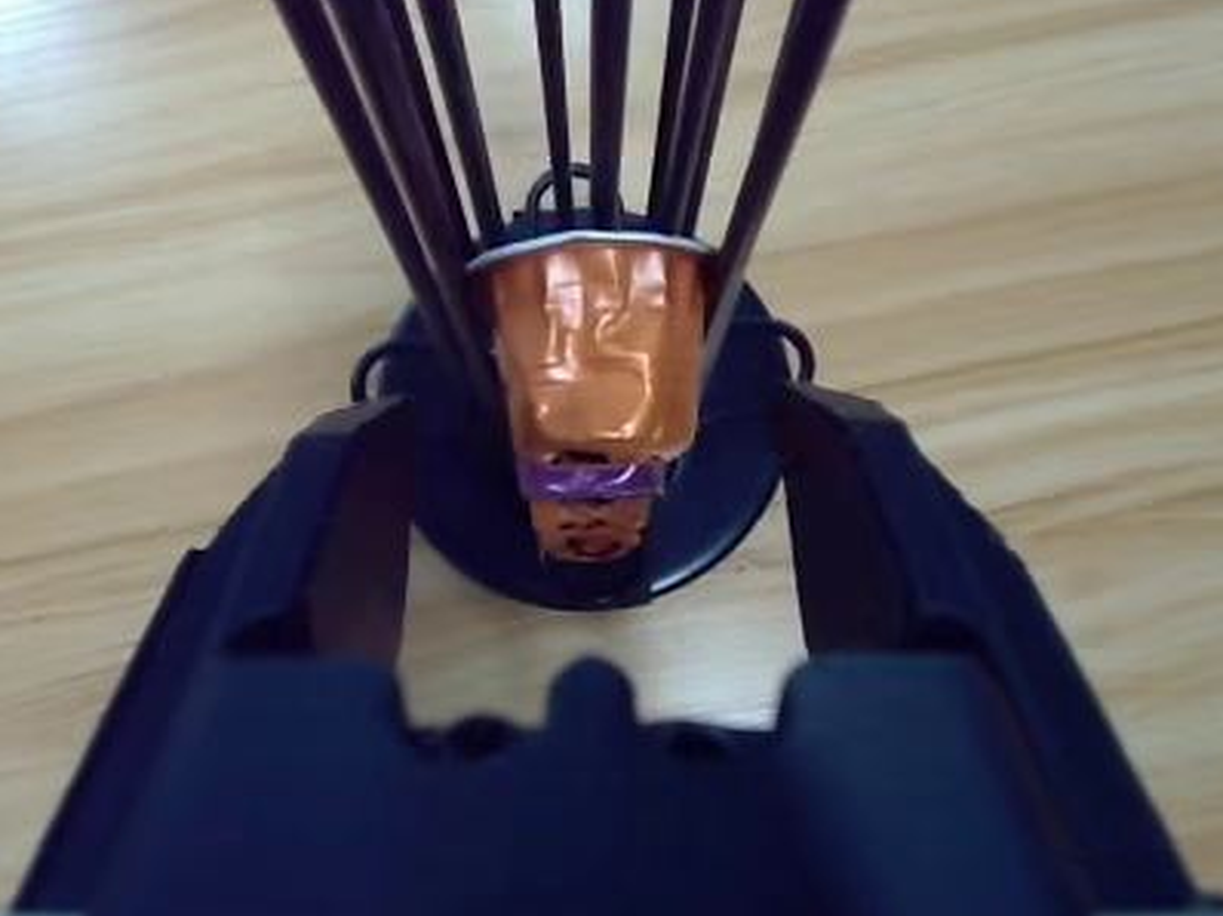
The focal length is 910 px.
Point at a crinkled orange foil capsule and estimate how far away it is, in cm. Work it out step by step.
Pixel: (600, 311)
Edges: (512, 412), (698, 371)
Span in the image = sqrt((698 - 512)^2 + (412 - 371)^2) = 190 px
Real span: about 2.3 cm
Depth = focal length * real span / span in the image = 910 * 2.3 / 190 = 11.0 cm
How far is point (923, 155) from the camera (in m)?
0.26
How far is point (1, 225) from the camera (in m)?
0.26
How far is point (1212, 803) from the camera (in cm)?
22.3
